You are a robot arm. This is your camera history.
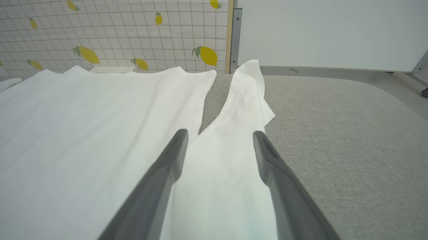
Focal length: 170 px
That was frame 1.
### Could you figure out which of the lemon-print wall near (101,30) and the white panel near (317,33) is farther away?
white panel

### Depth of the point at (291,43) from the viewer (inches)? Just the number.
34.6

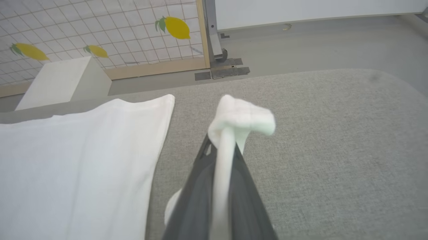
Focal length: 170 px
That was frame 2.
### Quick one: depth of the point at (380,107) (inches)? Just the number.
7.7

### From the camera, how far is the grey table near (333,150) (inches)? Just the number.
6.5

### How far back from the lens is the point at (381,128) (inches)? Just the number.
7.0

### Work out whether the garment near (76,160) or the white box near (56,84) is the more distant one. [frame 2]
white box

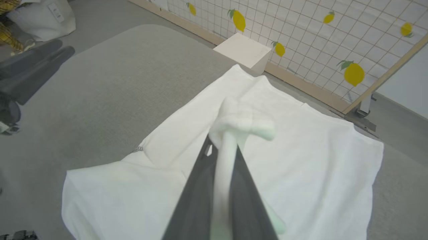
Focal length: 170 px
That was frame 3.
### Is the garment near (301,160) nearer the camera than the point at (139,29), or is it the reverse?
garment near (301,160)

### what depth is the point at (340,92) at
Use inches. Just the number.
29.9

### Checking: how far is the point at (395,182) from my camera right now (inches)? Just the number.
10.5

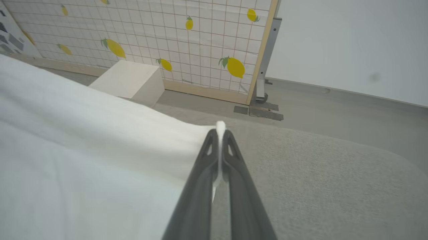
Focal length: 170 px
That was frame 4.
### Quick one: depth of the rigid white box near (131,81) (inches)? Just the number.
28.8

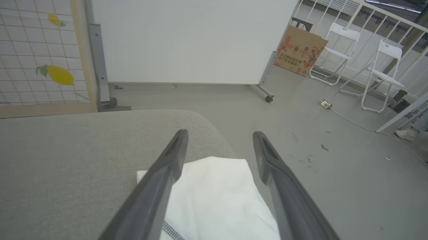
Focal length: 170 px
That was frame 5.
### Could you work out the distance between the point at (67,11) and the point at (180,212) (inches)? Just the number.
29.2

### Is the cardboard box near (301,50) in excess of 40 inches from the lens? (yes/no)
yes

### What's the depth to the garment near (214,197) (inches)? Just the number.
9.7

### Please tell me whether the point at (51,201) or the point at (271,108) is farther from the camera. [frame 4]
point at (271,108)

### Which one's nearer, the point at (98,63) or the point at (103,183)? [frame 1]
point at (103,183)

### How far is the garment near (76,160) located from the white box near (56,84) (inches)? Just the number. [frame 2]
24.8

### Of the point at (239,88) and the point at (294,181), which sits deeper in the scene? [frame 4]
point at (239,88)

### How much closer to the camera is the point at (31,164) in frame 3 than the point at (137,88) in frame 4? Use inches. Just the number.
17.1

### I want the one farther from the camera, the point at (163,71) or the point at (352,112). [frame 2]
point at (163,71)

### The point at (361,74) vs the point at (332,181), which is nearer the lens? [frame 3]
point at (332,181)

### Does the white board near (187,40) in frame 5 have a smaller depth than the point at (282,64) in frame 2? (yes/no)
no

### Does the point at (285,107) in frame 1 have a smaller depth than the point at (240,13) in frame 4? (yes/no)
yes

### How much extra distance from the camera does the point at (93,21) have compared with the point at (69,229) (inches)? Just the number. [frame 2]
16.4

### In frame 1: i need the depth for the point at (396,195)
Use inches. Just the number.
5.5

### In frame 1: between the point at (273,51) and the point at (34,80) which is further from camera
point at (273,51)

